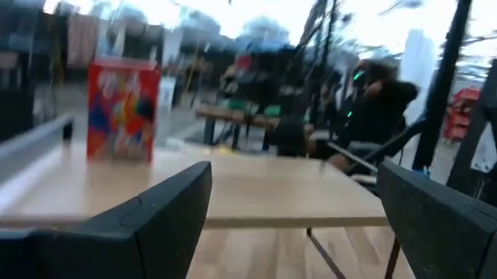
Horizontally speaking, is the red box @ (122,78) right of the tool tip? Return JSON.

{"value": false}

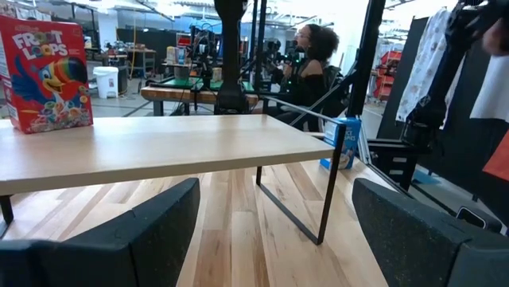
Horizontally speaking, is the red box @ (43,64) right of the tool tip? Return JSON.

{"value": false}

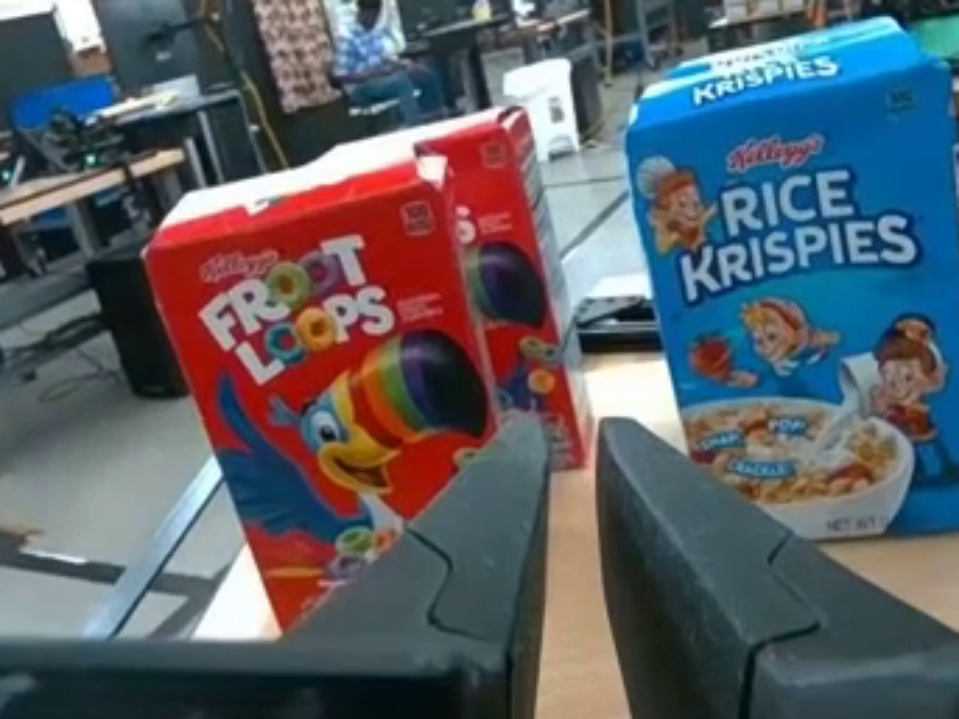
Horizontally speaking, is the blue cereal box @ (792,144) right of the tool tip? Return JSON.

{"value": true}

